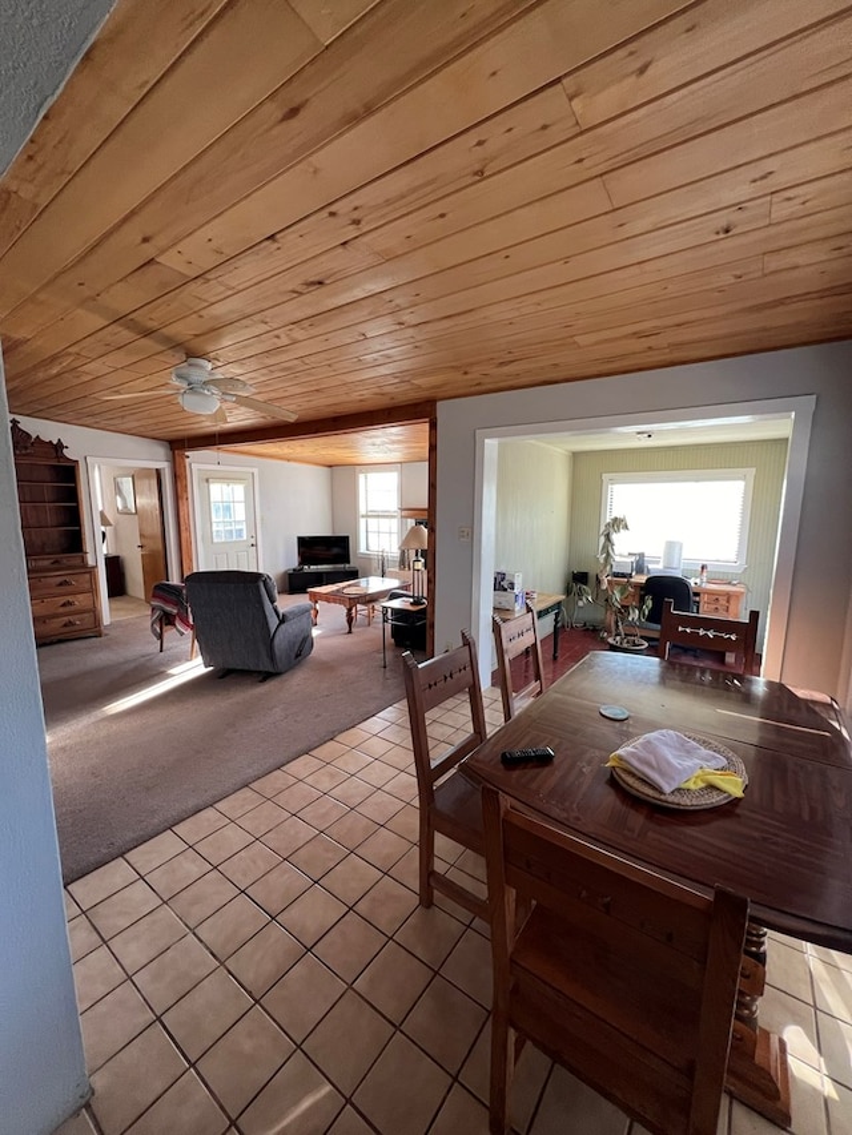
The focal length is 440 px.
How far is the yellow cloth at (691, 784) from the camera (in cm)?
114.9
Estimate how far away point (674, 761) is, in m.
1.228
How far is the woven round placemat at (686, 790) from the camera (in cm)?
112.5
